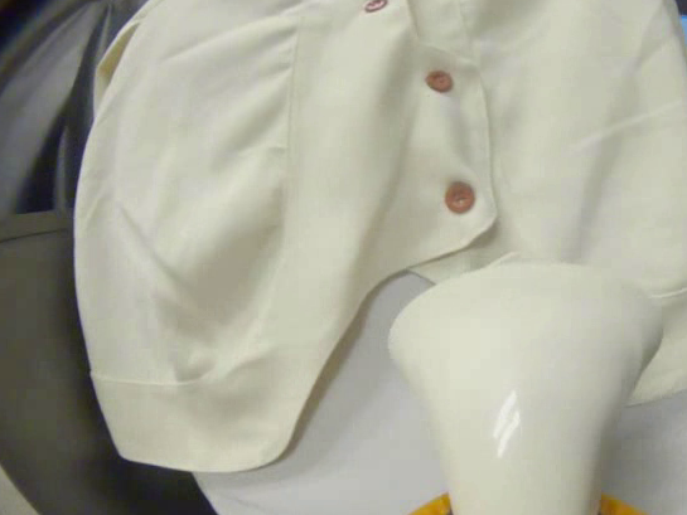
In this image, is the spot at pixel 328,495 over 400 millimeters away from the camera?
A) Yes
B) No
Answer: B)
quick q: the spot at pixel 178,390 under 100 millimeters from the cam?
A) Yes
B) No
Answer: B)
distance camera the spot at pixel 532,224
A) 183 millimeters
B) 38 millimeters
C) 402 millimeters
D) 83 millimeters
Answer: A)
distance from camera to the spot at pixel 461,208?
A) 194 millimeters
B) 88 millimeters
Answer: A)
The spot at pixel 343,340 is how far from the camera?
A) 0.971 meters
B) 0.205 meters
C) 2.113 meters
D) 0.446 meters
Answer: B)
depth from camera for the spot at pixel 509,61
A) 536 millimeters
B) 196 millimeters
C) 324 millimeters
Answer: B)
